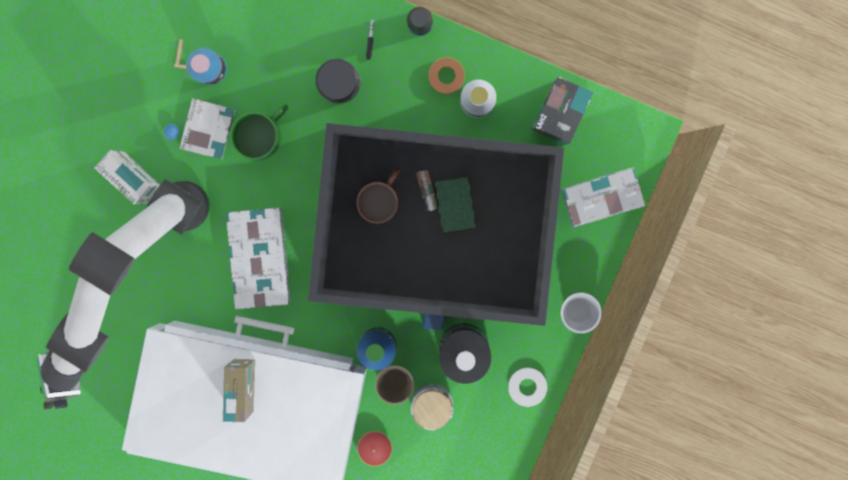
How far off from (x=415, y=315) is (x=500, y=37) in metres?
0.94

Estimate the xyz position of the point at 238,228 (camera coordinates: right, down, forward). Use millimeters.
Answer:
(-323, -20, 4009)

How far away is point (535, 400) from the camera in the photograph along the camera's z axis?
4058 mm

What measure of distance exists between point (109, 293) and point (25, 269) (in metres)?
0.71

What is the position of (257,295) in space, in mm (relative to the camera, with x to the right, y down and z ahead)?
(-290, 97, 4011)

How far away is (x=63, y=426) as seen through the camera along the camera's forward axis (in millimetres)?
4085

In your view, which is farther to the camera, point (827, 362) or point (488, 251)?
point (827, 362)

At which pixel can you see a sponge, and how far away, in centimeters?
(455,204), 403.4 centimeters

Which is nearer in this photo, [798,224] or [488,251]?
[488,251]

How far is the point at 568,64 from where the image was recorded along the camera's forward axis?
4.81 m

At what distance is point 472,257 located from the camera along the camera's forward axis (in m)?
4.07

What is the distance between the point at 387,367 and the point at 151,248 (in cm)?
47.5

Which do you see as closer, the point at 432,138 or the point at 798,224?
the point at 432,138

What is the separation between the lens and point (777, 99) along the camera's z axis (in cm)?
480.6

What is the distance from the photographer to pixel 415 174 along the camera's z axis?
160.08 inches

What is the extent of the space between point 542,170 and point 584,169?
0.07 m

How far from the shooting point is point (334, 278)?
13.358 feet

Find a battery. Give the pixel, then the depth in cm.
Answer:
[426,190], 404.6 cm

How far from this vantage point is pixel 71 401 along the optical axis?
4084mm
